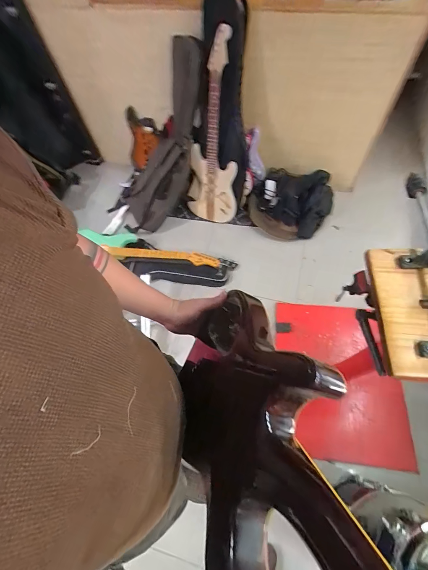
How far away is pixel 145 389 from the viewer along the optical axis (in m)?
0.34

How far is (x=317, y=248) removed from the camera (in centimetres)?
170.4

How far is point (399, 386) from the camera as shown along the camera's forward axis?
1.24 metres

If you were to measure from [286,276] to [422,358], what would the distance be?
123.3 cm

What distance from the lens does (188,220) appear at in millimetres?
1917

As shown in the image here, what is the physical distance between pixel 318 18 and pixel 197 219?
1133 millimetres

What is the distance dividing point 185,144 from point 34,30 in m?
0.97

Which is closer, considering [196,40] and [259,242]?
[196,40]

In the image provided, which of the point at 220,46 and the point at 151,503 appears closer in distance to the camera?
the point at 151,503

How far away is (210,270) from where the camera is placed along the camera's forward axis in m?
1.62

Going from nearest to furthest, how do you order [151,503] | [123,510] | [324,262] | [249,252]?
[123,510] < [151,503] < [324,262] < [249,252]

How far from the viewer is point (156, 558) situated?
109.9cm

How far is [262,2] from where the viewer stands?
1.29 metres

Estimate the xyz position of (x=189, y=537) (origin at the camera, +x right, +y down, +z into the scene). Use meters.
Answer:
(-0.104, 1.066, 1.176)

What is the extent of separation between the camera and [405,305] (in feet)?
1.95

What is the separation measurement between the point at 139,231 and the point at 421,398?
70.87 inches

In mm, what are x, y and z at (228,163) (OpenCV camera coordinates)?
(87, -709, 1620)

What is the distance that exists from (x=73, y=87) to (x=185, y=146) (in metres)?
1.07

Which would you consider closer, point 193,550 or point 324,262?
point 193,550

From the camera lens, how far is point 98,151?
2.10m

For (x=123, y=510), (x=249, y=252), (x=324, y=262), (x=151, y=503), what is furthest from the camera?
(x=249, y=252)

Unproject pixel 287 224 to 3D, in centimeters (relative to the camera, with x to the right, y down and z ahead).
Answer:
(46.8, -39.0, 177.9)

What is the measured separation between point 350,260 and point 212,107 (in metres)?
1.13
